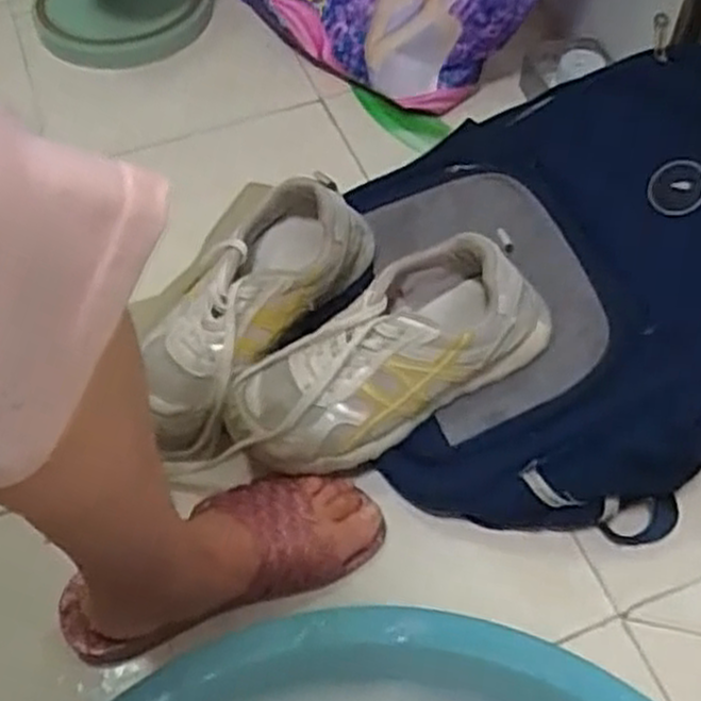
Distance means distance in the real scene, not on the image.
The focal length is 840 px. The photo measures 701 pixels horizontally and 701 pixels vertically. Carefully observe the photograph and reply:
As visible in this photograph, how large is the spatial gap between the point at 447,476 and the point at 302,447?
10.8 cm

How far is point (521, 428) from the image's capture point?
627 millimetres

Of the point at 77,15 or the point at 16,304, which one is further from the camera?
the point at 77,15

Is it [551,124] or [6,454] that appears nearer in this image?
[6,454]

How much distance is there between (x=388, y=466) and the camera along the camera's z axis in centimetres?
65.5

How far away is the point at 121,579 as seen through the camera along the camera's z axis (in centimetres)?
53.9

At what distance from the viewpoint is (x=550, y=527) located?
0.642 meters

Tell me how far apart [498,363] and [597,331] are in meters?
0.078

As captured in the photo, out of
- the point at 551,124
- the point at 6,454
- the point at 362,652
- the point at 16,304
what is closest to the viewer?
the point at 16,304

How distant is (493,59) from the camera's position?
0.915m

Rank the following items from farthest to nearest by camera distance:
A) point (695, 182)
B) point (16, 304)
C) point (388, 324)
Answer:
point (695, 182) → point (388, 324) → point (16, 304)

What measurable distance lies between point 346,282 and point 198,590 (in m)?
0.293

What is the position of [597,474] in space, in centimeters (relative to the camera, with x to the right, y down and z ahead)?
(16.9, 8.4, 59.2)

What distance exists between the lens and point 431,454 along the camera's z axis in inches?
25.11

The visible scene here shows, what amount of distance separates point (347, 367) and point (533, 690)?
0.873 ft

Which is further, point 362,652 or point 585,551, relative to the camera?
point 585,551

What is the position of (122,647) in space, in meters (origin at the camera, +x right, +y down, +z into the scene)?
(-0.155, 0.200, 0.586)

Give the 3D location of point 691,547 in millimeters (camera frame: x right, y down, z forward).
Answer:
(251, 144, 640)

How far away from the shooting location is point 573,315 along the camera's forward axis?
2.119ft

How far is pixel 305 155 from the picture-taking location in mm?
902

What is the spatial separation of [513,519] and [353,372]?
6.11 inches

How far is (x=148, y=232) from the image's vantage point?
298 millimetres

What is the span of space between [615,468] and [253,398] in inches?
10.33
